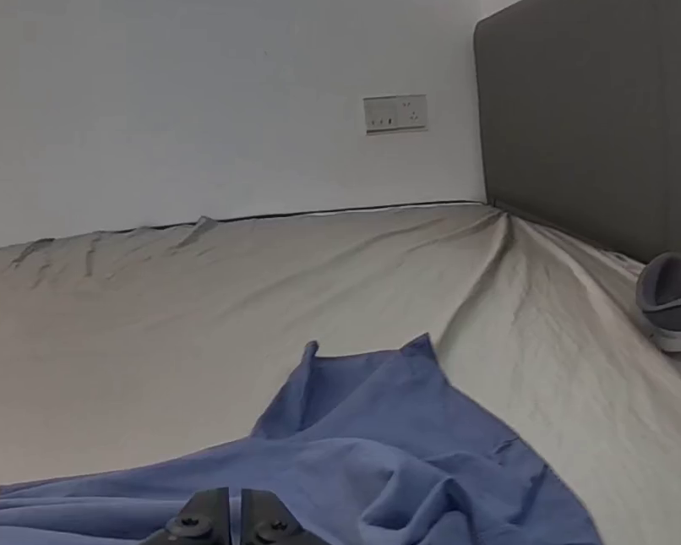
What is the direct line distance between the spot at pixel (x=476, y=451) and the point seen at (x=135, y=509)? Report lengths in m. Answer in a sentence.

It comes to 0.243 metres.

Need the farther of the spot at pixel (x=392, y=515) and the spot at pixel (x=622, y=111) from the camera. Answer in a sentence.

The more distant is the spot at pixel (x=622, y=111).

In terms of distance to the camera, which is greater: the spot at pixel (x=476, y=451) or the spot at pixel (x=18, y=106)? Answer in a sentence.

The farther one is the spot at pixel (x=18, y=106).

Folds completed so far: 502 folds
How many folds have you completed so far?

I have completed 502 folds so far.

Let me know the depth of the point seen at (x=135, y=509). Report lengths in m. Answer in a sentence.

It's about 0.252 metres away.

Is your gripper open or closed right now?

My gripper looks closed or nearly closed, with its two fingers close together.

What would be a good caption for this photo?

A crumpled blue cloth lies on a beige-covered bed beside a white wall.

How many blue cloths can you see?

One blue cloth

